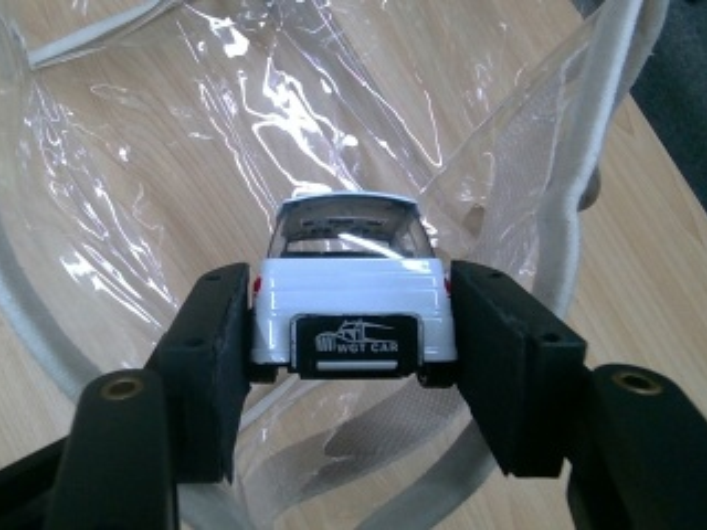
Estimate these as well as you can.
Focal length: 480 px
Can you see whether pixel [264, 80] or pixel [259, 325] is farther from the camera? pixel [264, 80]
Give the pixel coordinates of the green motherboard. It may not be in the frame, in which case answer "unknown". unknown
